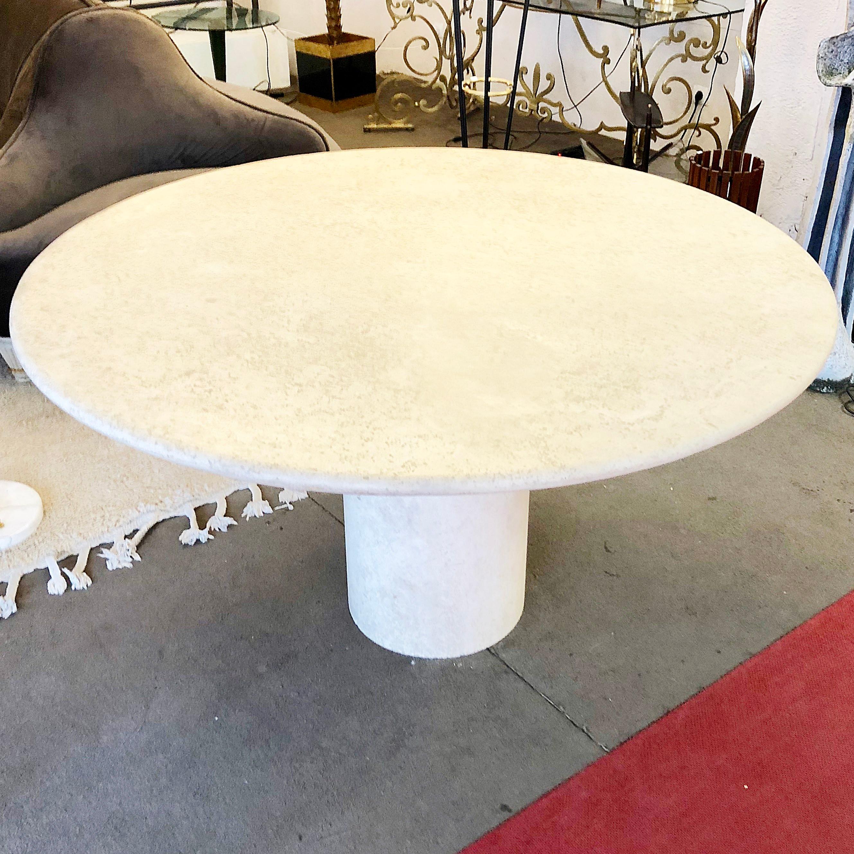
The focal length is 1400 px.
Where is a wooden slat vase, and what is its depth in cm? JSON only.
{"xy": [728, 176], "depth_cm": 368.7}
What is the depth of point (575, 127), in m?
5.357
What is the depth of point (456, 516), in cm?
269.9
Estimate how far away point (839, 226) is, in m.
3.432
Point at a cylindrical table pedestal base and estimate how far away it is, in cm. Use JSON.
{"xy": [436, 570], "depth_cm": 276.3}
